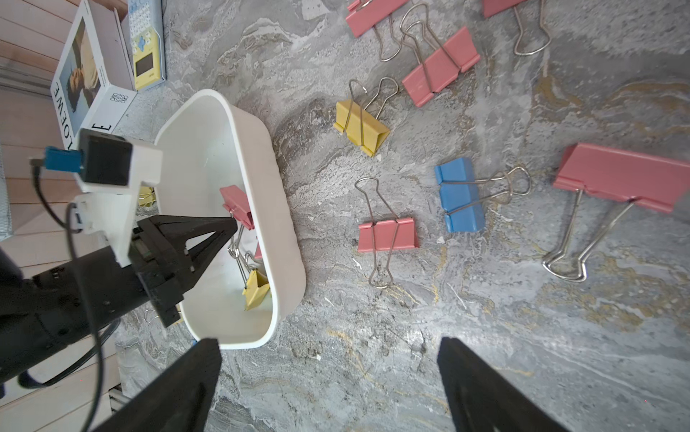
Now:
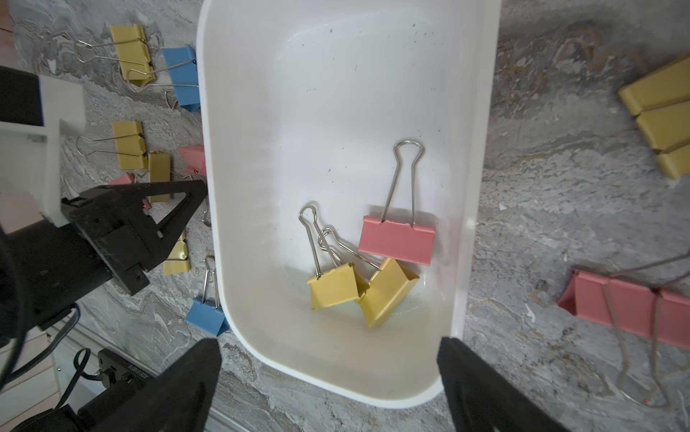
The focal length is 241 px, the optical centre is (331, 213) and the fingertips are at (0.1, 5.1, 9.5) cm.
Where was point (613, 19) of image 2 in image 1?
[323, 95]
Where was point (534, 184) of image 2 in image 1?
[327, 184]
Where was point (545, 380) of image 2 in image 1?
[384, 309]
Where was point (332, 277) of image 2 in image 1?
[250, 283]
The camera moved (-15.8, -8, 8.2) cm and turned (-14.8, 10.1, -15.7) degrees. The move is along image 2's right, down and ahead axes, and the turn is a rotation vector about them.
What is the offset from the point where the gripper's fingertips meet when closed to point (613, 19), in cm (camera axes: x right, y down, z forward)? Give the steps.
In image 1: (323, 95)
Lens distortion: small
Corrected for the turn = (323, 95) rotated by (14.8, -10.1, 15.7) degrees = (323, 0)
Shift in x = 323 - 613 = -290 px
Pixels from centre = 323 - 331 = -8 px
Depth = (focal length · move right - pixels from centre · move ahead) / shift = (241 · (-15.8) - (-8) · 8.2) / (-290) = (-3807.8 - (-65.6)) / (-290) = -3742.2 / (-290) = 12.9 cm
Right of the camera ≈ 15.2 cm
Down from the camera ≈ -9.6 cm
Offset = (right, down, depth) - fingertips = (15.2, -9.6, 12.9) - (0.1, 5.1, 9.5) = (15.1, -14.7, 3.4) cm
Between the fingers? no
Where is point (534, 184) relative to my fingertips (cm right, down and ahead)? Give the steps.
In image 1: (327, 184)
Lens distortion: small
Corrected for the turn = (327, 184) rotated by (14.8, -10.1, 15.7) degrees = (300, 111)
Shift in x = 300 - 534 = -234 px
Pixels from centre = 300 - 331 = -31 px
Depth = (focal length · move right - pixels from centre · move ahead) / shift = (241 · (-15.8) - (-31) · 8.2) / (-234) = (-3807.8 - (-254.2)) / (-234) = -3553.6 / (-234) = 15.2 cm
Right of the camera ≈ 12.9 cm
Down from the camera ≈ -1.7 cm
Offset = (right, down, depth) - fingertips = (12.9, -1.7, 15.2) - (0.1, 5.1, 9.5) = (12.8, -6.8, 5.7) cm
Between the fingers? no
